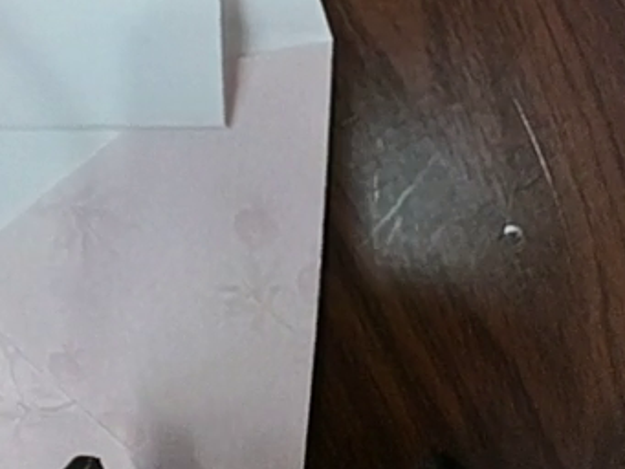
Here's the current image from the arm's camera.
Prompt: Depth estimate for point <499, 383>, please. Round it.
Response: 4 in.

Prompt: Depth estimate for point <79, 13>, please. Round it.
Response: 4 in.

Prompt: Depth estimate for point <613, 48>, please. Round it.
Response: 4 in.

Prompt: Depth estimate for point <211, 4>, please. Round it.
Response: 4 in.

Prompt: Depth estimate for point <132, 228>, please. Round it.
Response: 4 in.

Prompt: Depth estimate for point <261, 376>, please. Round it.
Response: 4 in.

